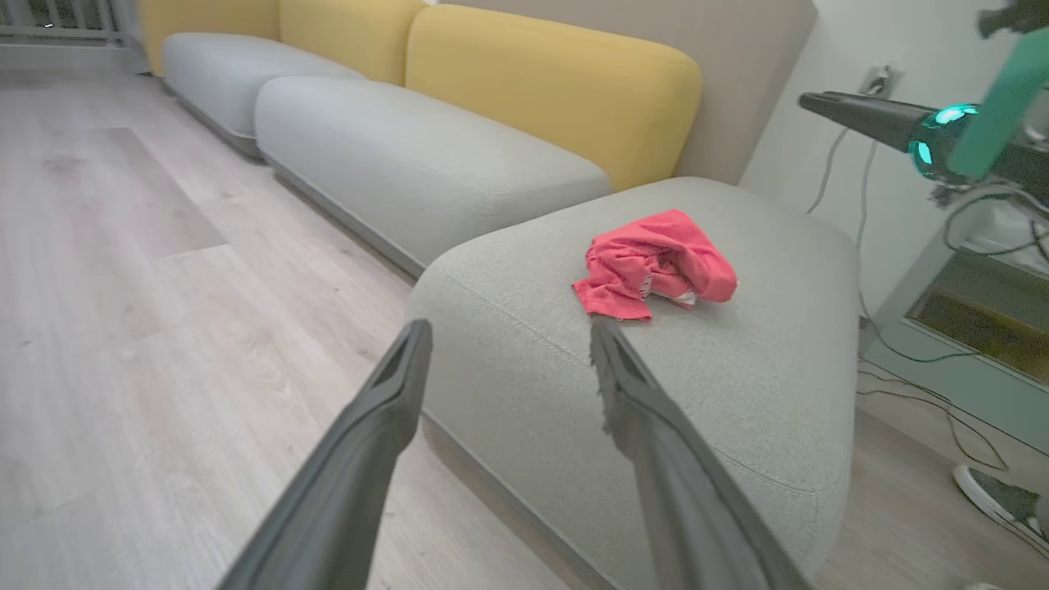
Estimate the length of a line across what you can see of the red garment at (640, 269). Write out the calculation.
Actual size ≈ 17.6 cm
Edges: (574, 286), (717, 250)
Size in pixels = √((717 − 574)² + (286 − 250)²) = 147 px
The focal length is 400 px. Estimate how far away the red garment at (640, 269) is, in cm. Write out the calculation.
Distance from the camera = focal length × actual size ÷ size in pixels = 400 × 17.6 ÷ 147 = 47.9 cm
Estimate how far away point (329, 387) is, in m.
0.738
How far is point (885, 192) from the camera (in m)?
1.157
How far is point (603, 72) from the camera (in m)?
1.163
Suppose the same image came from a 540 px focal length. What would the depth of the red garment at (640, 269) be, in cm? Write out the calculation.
Distance from the camera = focal length × actual size ÷ size in pixels = 540 × 17.6 ÷ 147 = 64.7 cm
